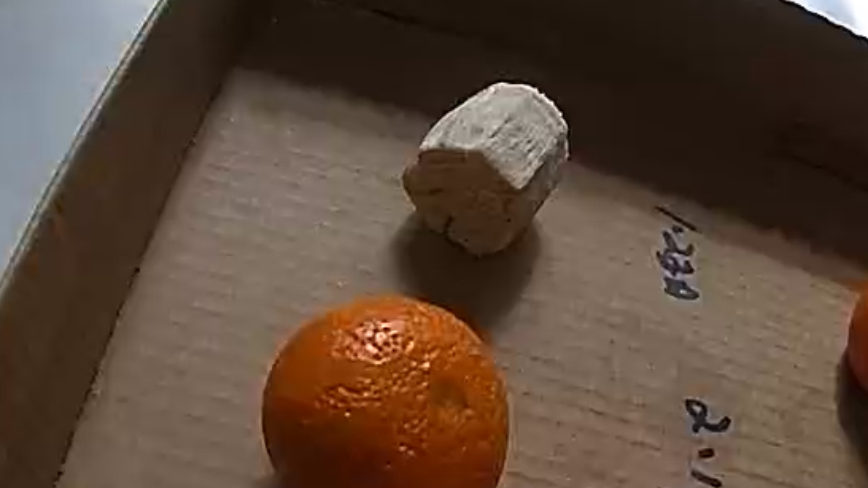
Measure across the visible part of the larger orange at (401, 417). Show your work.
Real span ≈ 3.5 cm
Opposite edges: (265, 451), (508, 392)
Span in pixels = √((508 − 265)² + (451 − 392)²) = 250 px
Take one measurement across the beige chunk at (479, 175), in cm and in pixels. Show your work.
Real span ≈ 3.1 cm
Opposite edges: (443, 237), (533, 87)
Span in pixels = √((533 − 443)² + (237 − 87)²) = 175 px
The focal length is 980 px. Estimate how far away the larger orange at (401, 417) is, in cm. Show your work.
Depth = focal length × real span / span in pixels = 980 × 3.5 / 250 = 13.7 cm
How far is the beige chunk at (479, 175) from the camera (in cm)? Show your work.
Depth = focal length × real span / span in pixels = 980 × 3.1 / 175 = 17.4 cm
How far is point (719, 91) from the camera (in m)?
0.212
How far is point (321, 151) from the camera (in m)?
0.185
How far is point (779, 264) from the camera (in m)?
0.205
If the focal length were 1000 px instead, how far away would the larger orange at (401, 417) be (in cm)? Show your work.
Depth = focal length × real span / span in pixels = 1000 × 3.5 / 250 = 14.0 cm
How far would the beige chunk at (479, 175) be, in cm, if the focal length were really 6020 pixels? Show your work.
Depth = focal length × real span / span in pixels = 6020 × 3.1 / 175 = 106.6 cm
